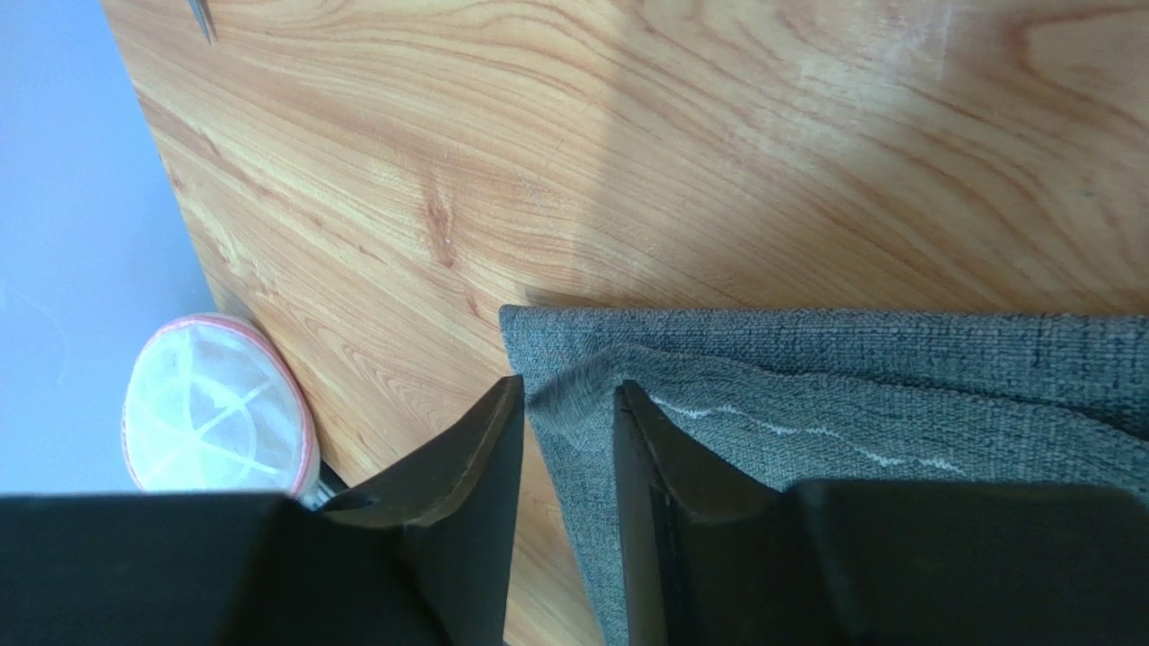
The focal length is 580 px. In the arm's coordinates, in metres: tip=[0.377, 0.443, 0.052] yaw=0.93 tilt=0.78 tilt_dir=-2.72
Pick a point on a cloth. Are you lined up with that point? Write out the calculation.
Cloth: pixel (916, 396)
Going straight down, the gripper lands at: (605, 359)
Error right in the picture ≈ 0.073 m
Error up in the picture ≈ 0.023 m (as if seen from straight overhead; perspective puts the point's pixel below the landing spot)
Picture right, in the arm's axes = (cos(yaw), sin(yaw)) = (cos(0.93), sin(0.93)) = (0.598, 0.802)
Picture up, in the arm's axes = (-sin(yaw), cos(yaw)) = (-0.802, 0.598)
Move = error right × picture right + error up × picture up = 0.073 × (0.598, 0.802) + 0.023 × (-0.802, 0.598) = (0.025, 0.072) m
New position = tip + move = (0.377, 0.443) + (0.025, 0.072) = (0.402, 0.515) m
Distance to move = √(0.025² + 0.072²) = 0.076 m
Lined up (within 0.02 m)? 0.076 ≥ 0.02, so no
